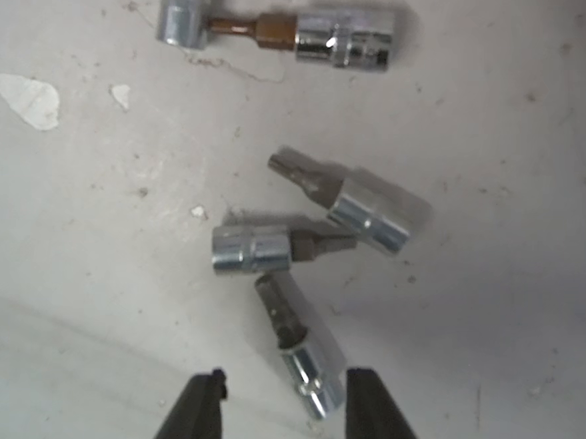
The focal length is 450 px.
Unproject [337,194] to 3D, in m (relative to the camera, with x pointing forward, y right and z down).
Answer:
(0.100, 0.010, -0.006)

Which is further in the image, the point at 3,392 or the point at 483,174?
the point at 3,392

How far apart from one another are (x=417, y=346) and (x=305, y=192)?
0.047 meters

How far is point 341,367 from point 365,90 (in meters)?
0.068

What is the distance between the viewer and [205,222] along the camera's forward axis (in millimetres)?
112

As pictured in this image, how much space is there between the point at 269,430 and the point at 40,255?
0.247 ft

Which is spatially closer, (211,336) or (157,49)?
(157,49)

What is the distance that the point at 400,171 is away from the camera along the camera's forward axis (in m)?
0.105

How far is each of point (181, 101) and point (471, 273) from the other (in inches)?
3.14

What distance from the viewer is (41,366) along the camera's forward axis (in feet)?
0.423

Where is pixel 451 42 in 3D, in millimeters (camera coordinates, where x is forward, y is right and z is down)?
(95, 35, -37)

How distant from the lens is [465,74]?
0.319ft

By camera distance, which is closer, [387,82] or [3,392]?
[387,82]

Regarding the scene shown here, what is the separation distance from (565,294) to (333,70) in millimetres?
75

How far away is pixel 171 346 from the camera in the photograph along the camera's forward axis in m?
0.125

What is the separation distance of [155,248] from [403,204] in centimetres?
6.2

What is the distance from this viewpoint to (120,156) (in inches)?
4.22

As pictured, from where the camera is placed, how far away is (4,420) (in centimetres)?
13.6

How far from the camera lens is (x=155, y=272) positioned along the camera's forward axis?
11.8 centimetres

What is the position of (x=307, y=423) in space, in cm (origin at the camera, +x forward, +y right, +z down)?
(13.1, 0.4, 4.9)

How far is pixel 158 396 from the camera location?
0.130 m
